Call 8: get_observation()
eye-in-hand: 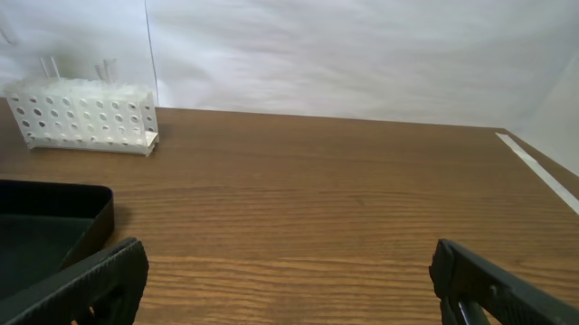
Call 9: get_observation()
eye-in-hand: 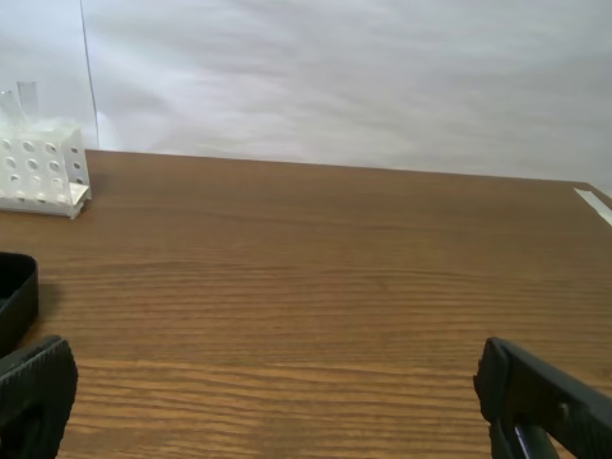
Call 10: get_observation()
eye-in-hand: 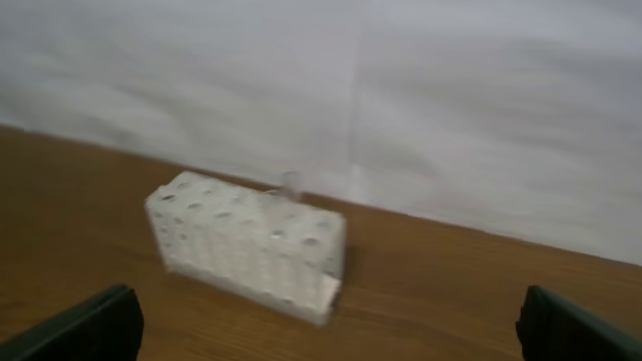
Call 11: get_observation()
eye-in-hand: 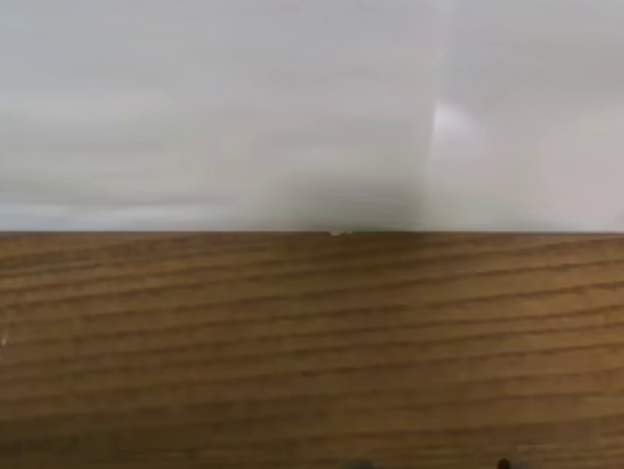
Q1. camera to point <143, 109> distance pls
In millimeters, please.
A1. 243

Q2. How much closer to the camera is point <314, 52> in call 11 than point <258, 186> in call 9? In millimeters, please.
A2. 338

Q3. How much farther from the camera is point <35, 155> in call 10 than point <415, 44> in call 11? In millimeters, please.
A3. 394

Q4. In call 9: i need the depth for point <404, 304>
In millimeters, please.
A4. 396

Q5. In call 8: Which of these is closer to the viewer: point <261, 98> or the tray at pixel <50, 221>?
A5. tray at pixel <50, 221>

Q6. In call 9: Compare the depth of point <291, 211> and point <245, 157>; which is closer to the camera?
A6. point <291, 211>

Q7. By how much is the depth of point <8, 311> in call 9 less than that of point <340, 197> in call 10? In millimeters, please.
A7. 264

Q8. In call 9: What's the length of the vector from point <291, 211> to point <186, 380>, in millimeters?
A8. 272

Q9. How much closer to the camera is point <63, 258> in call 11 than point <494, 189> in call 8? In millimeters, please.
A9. 193

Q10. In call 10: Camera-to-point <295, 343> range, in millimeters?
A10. 350

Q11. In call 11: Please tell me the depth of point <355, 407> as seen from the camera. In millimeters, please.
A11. 228

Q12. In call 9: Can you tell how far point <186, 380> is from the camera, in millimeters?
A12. 289

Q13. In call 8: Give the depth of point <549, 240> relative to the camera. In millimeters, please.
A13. 382

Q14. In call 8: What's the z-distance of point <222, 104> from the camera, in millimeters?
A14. 619

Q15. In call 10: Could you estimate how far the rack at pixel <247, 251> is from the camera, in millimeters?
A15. 348

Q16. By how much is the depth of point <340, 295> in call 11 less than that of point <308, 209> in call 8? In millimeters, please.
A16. 130

